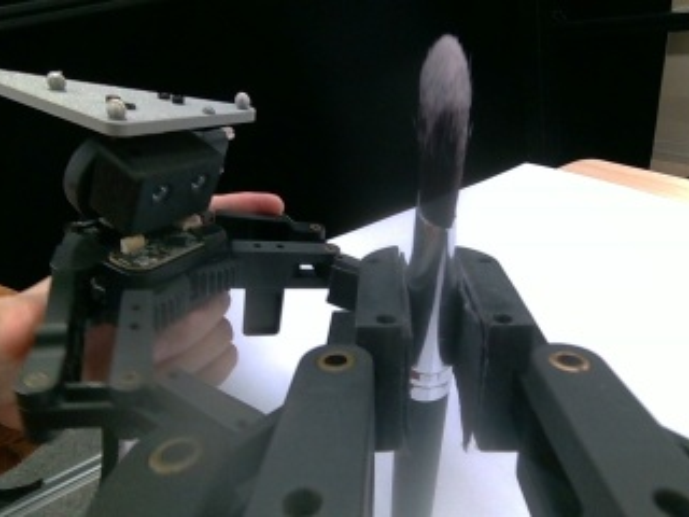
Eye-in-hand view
I'm trying to tell which is farther from the camera, the spot at pixel (586, 184) or the spot at pixel (321, 233). Tell me briefly.
the spot at pixel (586, 184)
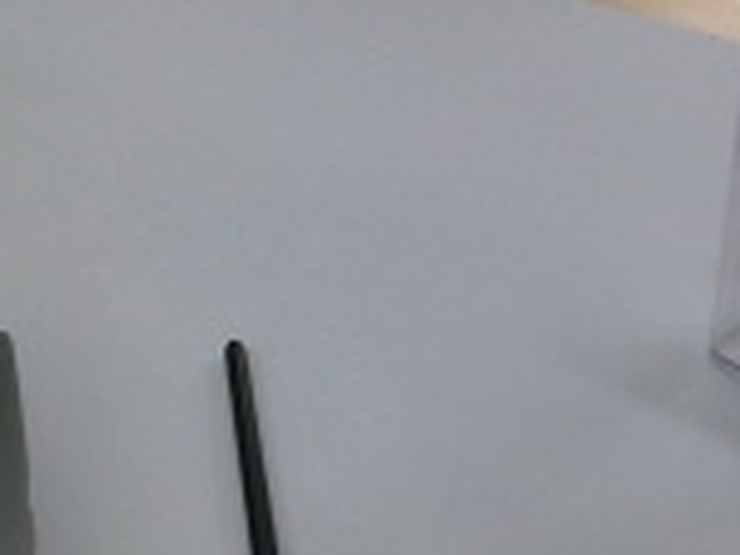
I'm trying to tell which is farther from the camera, the spot at pixel (693, 314) or the spot at pixel (41, 245). Tell me briefly.
the spot at pixel (41, 245)
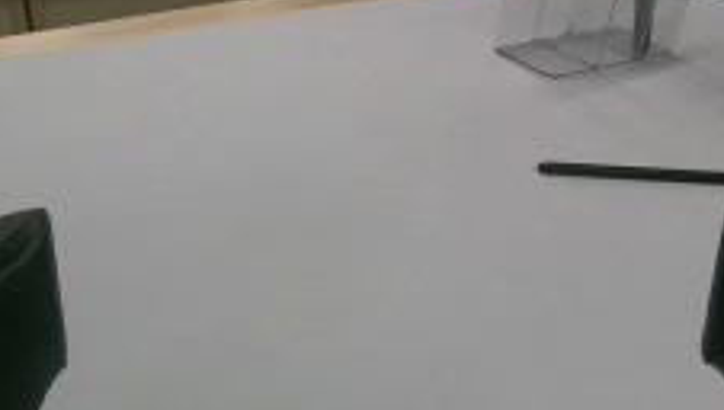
I'm trying to tell which is farther from the camera, the loose brush at (680, 174) or the spot at pixel (719, 100). Tell me briefly.
the spot at pixel (719, 100)
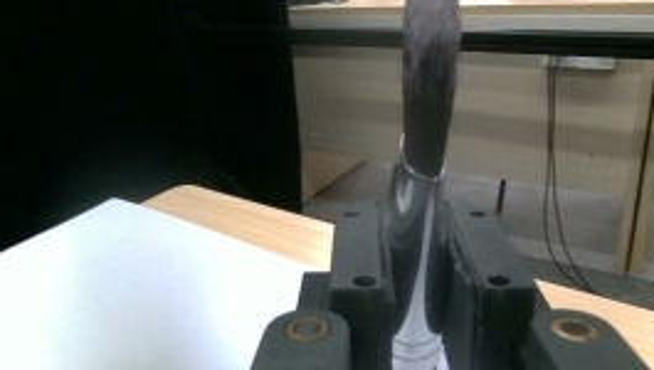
I'm trying to tell which is farther from the camera, the desk at (610, 1) or the spot at pixel (324, 82). Tell me briefly.
the spot at pixel (324, 82)
